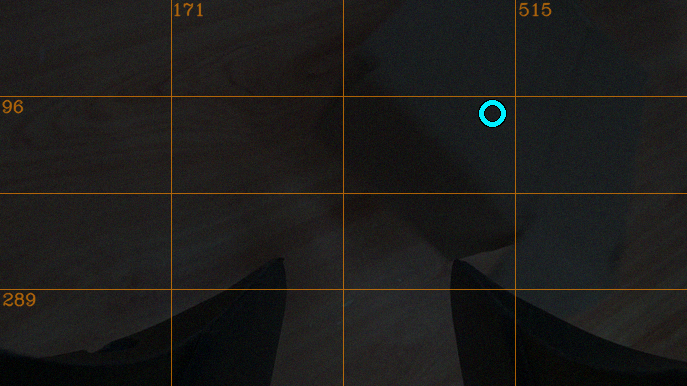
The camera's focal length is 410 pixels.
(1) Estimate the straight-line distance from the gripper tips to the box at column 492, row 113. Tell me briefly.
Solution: I estimate 9.0 centimetres.
